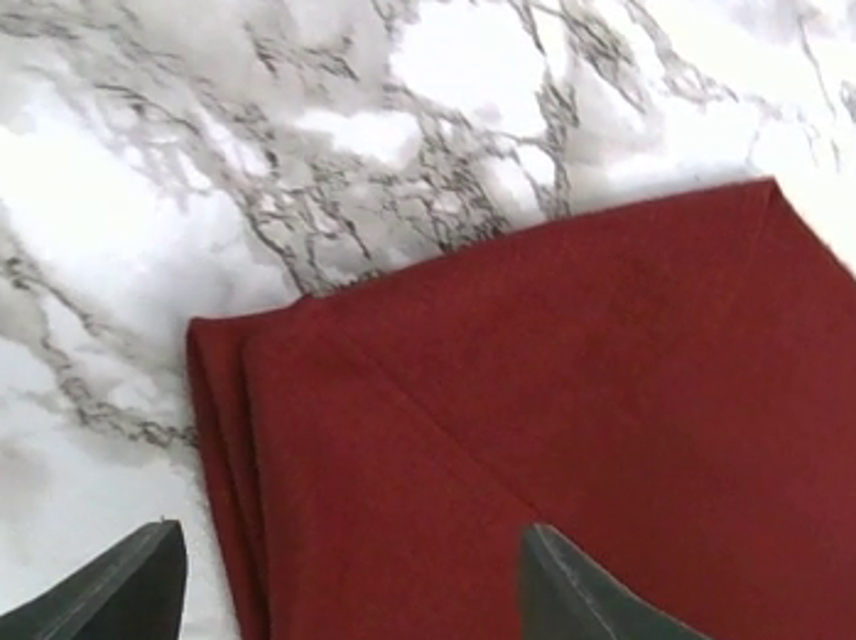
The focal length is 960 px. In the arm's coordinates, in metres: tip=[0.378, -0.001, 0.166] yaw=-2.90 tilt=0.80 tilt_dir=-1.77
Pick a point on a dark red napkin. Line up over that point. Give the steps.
Dark red napkin: pixel (663, 381)
Spot straight below the gripper: (160, 411)
Offset right in the image: about 0.179 m
Offset up in the image: about 0.001 m
Image right, in the arm's axes = (cos(yaw), sin(yaw)) = (cos(-2.90), sin(-2.90)) = (-0.971, -0.239)
Image up, in the arm's axes = (-sin(yaw), cos(yaw)) = (0.239, -0.971)
Move = offset right * image right + offset up * image up = 0.179 * (-0.971, -0.239) + 0.001 * (0.239, -0.971) = (-0.174, -0.044) m
Target = tip + move = (0.378, -0.001) + (-0.174, -0.044) = (0.204, -0.045) m
Distance to move = sqrt((-0.174)^2 + (-0.044)^2) = 0.179 m
Lined up to begin with (within 0.02 m)? 0.179 >= 0.02, so no
